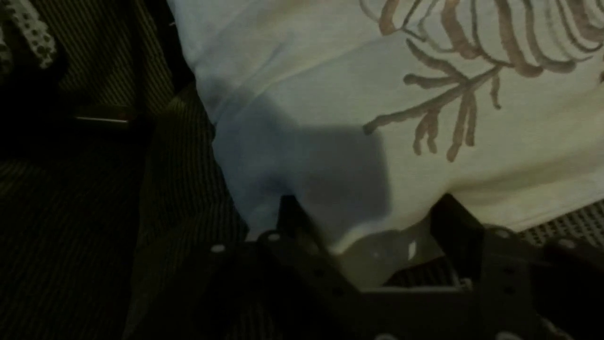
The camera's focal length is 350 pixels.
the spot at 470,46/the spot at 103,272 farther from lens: The spot at 103,272.
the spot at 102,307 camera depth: 9.9 in.
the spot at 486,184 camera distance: 6.3 in.
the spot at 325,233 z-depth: 6.0 in.
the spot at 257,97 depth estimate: 6.6 in.
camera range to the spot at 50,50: 11.6 in.
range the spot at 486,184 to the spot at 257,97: 4.5 in.
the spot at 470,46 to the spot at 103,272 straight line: 11.3 in.
